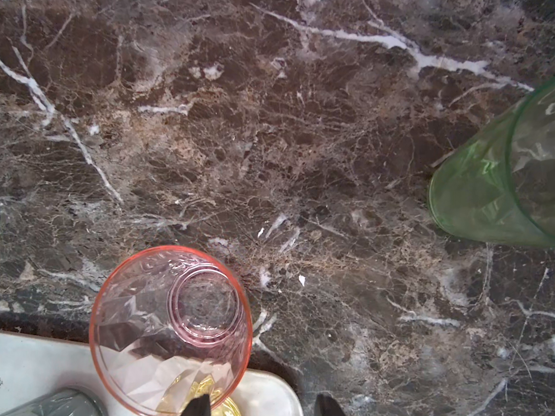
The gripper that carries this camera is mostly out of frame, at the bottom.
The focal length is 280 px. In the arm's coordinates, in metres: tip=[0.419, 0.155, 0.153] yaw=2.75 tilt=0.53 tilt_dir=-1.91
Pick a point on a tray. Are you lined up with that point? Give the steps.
Tray: pixel (3, 369)
Spot straight below the gripper: (266, 328)
Gap right in the picture ≈ -0.218 m
Gap up in the picture ≈ -0.034 m
Picture right, in the arm's axes = (cos(yaw), sin(yaw)) = (cos(2.75), sin(2.75)) = (-0.924, 0.382)
Picture up, in the arm's axes = (-sin(yaw), cos(yaw)) = (-0.382, -0.924)
Move = gap right × picture right + gap up × picture up = -0.218 × (-0.924, 0.382) + (-0.034) × (-0.382, -0.924) = (0.214, -0.052) m
New position = tip + move = (0.419, 0.155) + (0.214, -0.052) = (0.633, 0.103) m
Distance to move = √(0.214² + (-0.052)²) = 0.220 m
Lined up (within 0.02 m)? 0.220 ≥ 0.02, so no
